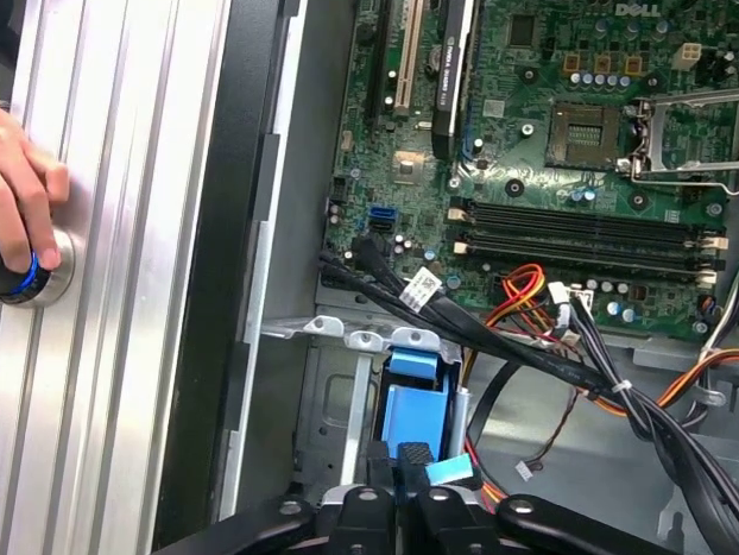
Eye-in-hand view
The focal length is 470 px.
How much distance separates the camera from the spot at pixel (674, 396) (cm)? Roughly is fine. Roughly 27 cm from the viewpoint.
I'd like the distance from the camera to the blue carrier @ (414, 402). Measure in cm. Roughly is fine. Depth: 17 cm.
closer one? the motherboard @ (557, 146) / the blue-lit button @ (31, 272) That would be the motherboard.
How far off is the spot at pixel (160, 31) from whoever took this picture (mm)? Maybe 370 mm.
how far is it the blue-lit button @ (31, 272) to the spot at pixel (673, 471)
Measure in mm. My estimate is 424 mm.
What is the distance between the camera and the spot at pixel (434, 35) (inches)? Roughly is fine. It's about 12 in away.
